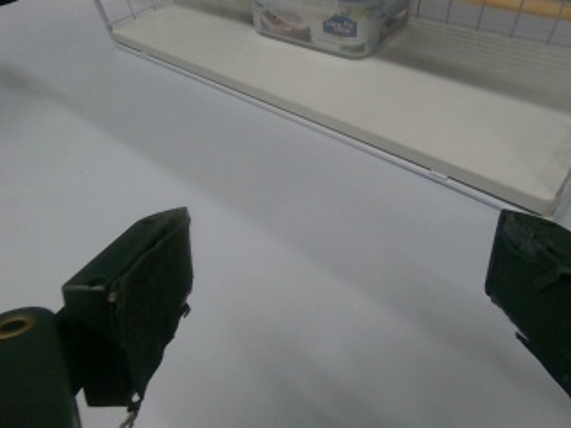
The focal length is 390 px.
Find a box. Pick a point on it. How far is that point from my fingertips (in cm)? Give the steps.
Where the fingertips would meet: at (331, 236), depth ≈ 11.2 cm
Box: at (341, 27), depth ≈ 26.8 cm
Ahead = object depth − fingertip depth = 26.8 − 11.2 = 15.6 cm
Right of the fingertips ≈ 2.0 cm
Down from the fingertips ≈ -13.6 cm
Total distance = √(ahead² + right² + down²) = √(15.6² + 2.0² + (-13.6)²) = 20.8 cm
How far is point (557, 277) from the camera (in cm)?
7.1
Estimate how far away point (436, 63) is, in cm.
27.4
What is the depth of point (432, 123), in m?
0.228
